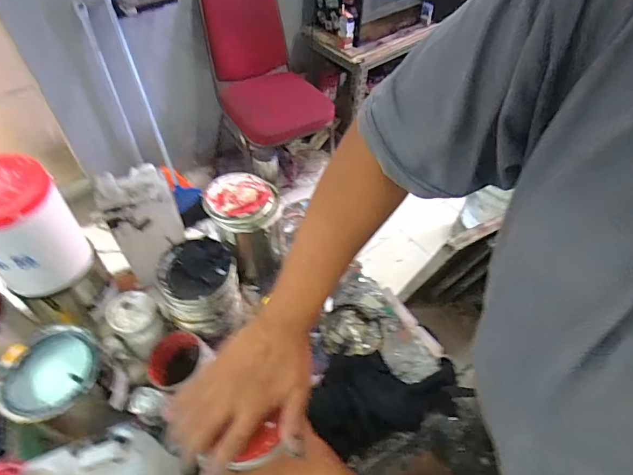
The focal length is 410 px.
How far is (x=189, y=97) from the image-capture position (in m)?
1.897

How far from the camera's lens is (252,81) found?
201.8cm

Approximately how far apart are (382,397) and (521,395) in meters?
0.305

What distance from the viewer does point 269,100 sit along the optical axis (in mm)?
2094

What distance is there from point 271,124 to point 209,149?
0.349 metres

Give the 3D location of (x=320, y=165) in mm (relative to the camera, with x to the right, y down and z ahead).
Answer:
(21, -390, 2210)

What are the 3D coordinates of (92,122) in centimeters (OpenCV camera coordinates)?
(-95.9, -49.3, 175.1)

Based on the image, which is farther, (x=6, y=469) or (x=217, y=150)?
(x=217, y=150)

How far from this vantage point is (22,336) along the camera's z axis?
51.6cm

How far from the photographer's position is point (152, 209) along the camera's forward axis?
0.560m

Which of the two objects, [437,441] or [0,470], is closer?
[0,470]

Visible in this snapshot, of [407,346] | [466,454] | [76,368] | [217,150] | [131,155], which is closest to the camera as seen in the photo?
[76,368]

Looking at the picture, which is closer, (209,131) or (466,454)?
(466,454)

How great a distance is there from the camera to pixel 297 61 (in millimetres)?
2090

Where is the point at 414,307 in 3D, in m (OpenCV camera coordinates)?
(0.381, 0.272, 1.599)

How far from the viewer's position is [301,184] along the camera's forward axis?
2078 millimetres

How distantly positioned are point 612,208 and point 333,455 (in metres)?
0.376

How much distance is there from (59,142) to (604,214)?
80.46 inches

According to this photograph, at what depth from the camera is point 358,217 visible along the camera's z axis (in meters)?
0.415

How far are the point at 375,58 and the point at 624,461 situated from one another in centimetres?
189.3

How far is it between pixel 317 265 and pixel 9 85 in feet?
5.684

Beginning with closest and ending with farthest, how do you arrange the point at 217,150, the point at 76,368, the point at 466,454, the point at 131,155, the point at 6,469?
the point at 6,469 → the point at 76,368 → the point at 466,454 → the point at 131,155 → the point at 217,150

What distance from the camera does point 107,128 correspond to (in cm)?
179.2
